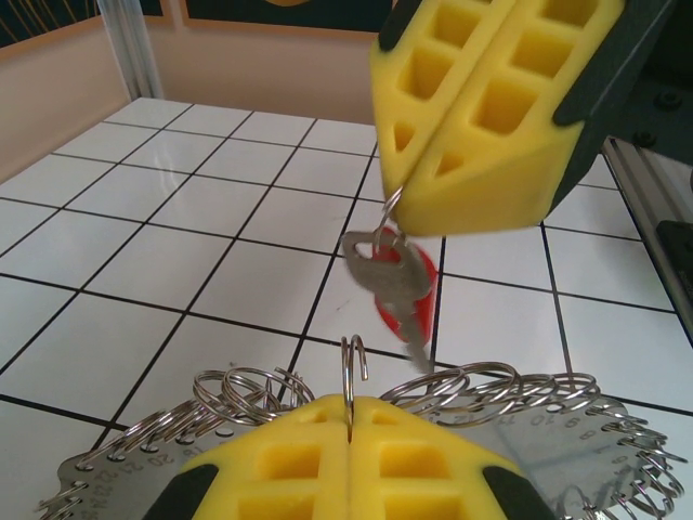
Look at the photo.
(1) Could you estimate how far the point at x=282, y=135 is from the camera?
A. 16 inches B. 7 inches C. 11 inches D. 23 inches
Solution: D
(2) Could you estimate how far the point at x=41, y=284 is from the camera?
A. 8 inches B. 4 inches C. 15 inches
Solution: C
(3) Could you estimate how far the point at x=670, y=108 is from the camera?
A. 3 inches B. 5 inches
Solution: B
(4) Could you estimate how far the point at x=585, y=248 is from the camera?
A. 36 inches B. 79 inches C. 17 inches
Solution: C
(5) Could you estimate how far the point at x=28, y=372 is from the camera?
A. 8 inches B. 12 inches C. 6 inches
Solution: B
